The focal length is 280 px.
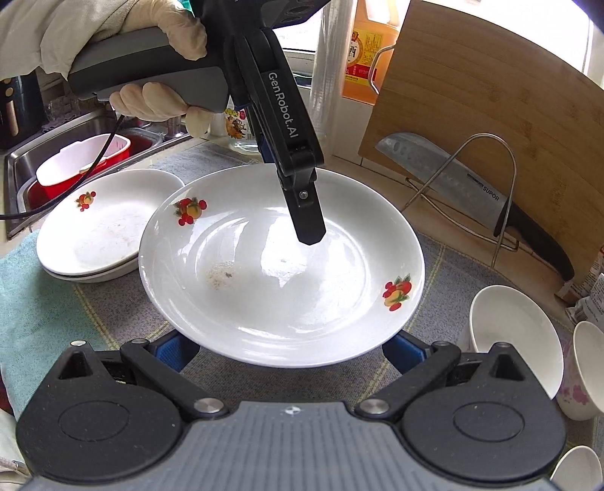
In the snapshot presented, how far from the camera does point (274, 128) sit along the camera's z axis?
4.34 inches

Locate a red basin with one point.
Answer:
(76,166)

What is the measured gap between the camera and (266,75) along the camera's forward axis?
0.344ft

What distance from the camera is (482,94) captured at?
222 millimetres

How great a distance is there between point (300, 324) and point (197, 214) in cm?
9.5

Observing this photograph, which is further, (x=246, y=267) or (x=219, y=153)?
(x=219, y=153)

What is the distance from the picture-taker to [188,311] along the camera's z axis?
0.405 ft

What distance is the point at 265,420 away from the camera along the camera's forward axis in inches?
2.04

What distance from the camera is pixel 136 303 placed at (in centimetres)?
21.1

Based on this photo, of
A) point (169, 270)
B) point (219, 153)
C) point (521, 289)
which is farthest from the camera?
point (219, 153)

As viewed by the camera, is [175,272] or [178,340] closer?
[178,340]

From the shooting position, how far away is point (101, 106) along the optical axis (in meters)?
0.71

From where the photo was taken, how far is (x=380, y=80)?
34.2cm

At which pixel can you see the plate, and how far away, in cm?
(264, 302), 15.2 cm

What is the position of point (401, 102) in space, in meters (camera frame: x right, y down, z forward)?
(0.130, -0.187, 0.279)

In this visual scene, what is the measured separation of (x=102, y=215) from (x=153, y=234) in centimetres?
20.5

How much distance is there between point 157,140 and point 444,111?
0.49m

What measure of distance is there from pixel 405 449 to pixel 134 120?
2.339 ft

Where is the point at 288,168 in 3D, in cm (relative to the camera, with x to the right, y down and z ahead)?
(-0.2, -3.9, 11.5)
